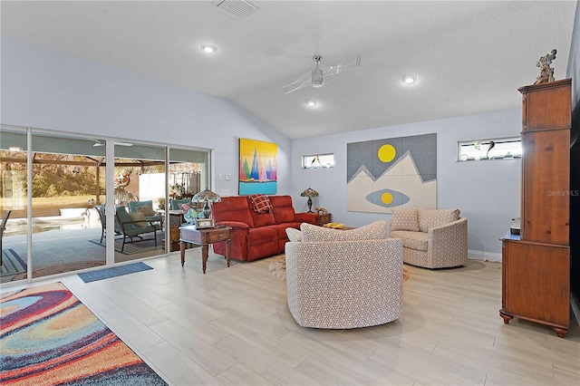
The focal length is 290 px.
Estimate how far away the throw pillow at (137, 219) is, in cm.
505.5
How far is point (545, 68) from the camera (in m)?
2.521
